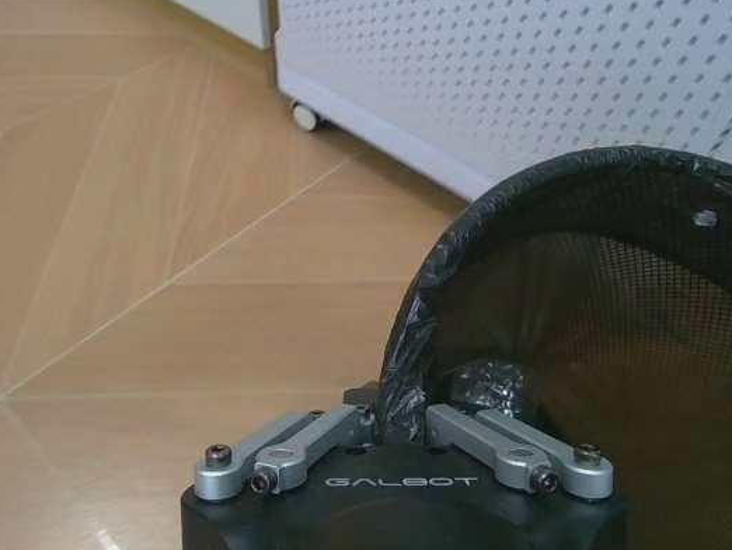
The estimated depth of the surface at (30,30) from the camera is 100.9 cm.
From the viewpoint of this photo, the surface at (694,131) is 43.0 cm away.
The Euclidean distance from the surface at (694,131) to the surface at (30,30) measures 111.2 cm.
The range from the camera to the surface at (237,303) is 65.1 cm.
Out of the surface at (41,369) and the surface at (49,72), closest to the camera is the surface at (41,369).
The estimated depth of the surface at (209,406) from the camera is 56.8 cm.
